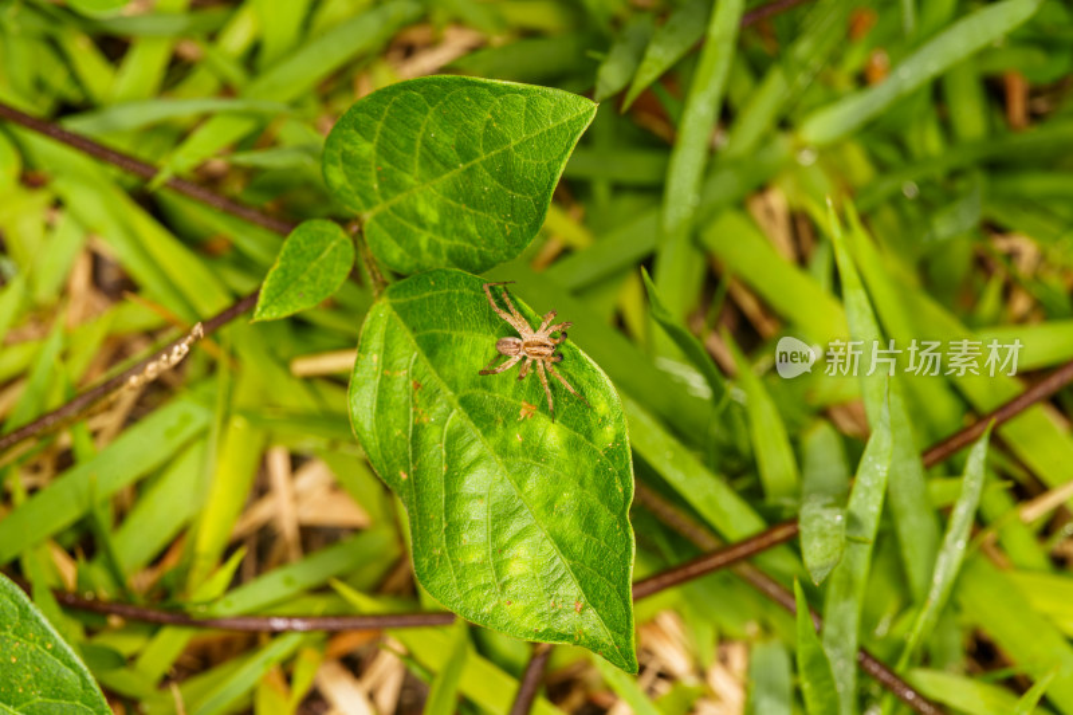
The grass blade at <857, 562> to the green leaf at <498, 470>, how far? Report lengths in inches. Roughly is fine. 3
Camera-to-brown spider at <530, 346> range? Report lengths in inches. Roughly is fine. 7
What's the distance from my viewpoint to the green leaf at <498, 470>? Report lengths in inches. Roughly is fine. 7
